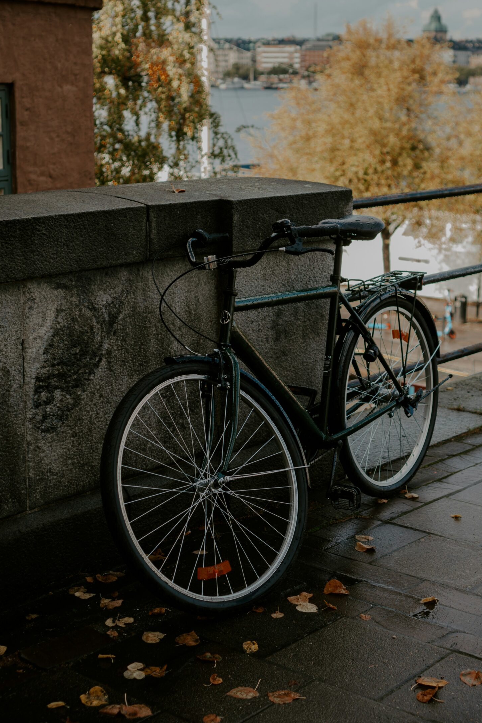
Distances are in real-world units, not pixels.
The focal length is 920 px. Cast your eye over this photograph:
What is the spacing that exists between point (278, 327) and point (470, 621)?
1573 millimetres

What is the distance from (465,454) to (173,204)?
2.43 metres

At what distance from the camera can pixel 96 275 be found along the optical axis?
135 inches

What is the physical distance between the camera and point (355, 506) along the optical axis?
4.00 m

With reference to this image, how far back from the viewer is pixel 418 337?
4.64 metres

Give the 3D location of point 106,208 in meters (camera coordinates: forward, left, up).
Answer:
(3.38, 0.49, 0.56)

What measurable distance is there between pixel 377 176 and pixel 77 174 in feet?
101

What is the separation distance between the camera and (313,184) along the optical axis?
4.45 meters

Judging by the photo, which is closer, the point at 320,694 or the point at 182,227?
the point at 320,694

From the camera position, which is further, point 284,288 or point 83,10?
point 83,10

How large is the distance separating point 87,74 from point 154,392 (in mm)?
10221

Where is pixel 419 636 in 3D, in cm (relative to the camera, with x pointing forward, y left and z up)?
(310, -60, -92)

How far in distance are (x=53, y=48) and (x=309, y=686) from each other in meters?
10.5

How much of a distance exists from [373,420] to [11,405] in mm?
1716

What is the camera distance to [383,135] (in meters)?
41.0

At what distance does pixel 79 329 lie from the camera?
11.2 feet

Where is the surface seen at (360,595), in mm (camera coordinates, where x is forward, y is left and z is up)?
(3405, -439, -862)

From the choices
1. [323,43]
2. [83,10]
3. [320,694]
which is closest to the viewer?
[320,694]

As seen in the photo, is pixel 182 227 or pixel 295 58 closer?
pixel 182 227

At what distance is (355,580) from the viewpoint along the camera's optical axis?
3.53 metres

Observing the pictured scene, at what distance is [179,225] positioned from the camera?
3.62 m

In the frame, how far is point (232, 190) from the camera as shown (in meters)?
4.07

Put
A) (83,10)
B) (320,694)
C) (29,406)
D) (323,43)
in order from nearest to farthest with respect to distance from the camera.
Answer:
(320,694) < (29,406) < (83,10) < (323,43)
